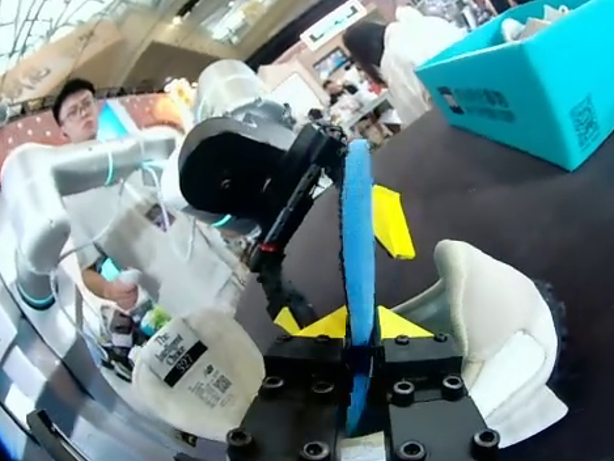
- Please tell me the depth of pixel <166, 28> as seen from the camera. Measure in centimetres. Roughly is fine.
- 403 centimetres
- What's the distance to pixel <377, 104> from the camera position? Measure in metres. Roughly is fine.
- 2.24 metres
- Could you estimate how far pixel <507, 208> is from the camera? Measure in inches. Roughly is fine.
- 9 inches
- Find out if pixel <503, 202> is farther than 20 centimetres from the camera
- yes
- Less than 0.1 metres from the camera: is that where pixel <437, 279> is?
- no
